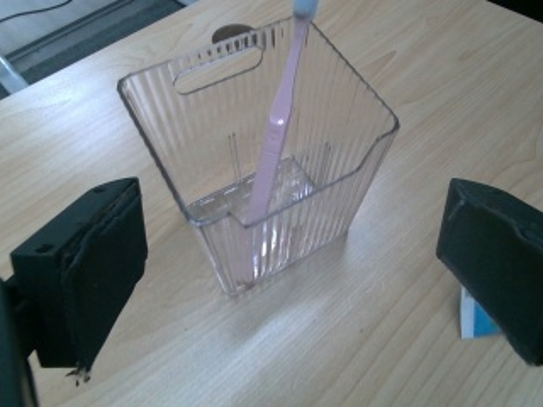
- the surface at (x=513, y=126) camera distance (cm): 32
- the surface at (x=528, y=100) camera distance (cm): 33
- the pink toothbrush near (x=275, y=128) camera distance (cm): 21
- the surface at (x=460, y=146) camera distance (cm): 30
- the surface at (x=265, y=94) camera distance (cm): 23
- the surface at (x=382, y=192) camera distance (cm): 28
